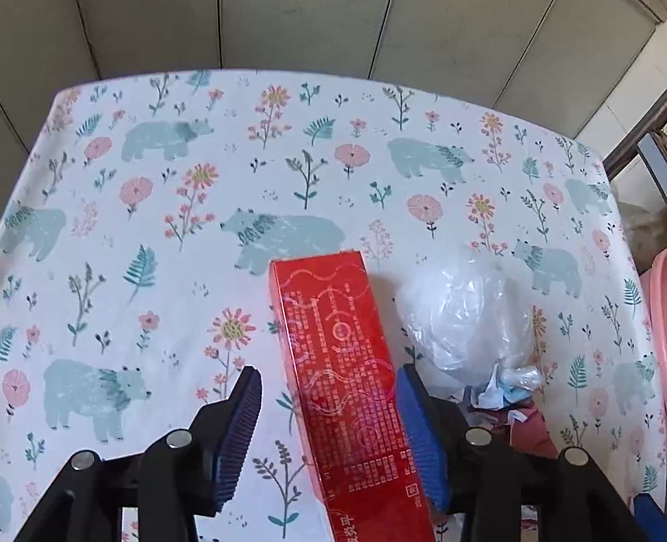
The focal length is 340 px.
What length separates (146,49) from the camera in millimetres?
666

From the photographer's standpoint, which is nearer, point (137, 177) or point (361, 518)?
point (361, 518)

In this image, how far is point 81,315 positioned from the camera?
14.3 cm

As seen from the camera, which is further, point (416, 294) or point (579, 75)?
point (579, 75)

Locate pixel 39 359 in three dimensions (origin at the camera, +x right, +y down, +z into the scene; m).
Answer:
(-0.156, 0.045, 0.127)

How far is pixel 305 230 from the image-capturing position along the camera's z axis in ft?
0.60

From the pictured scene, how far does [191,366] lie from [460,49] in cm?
94.6

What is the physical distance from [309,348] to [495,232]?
0.15 meters

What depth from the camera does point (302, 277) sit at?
0.472ft

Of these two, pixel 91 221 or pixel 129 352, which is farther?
pixel 91 221

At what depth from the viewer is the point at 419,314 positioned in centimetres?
14.1

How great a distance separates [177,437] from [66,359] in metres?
0.11

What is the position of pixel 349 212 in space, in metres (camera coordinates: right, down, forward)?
(0.009, -0.034, 0.193)

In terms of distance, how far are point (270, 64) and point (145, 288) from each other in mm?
840

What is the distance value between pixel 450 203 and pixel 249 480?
0.636 feet

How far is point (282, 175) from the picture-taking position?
197 mm

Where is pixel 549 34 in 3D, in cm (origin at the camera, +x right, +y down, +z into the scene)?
(57.7, -64.2, 61.5)

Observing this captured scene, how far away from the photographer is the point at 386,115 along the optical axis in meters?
0.23

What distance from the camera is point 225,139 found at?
0.670 feet

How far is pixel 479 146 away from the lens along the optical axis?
239 millimetres

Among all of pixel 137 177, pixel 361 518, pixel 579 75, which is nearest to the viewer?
pixel 361 518

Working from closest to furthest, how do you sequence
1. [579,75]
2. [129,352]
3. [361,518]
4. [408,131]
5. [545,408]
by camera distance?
[361,518], [129,352], [545,408], [408,131], [579,75]

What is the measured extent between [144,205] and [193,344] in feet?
0.29
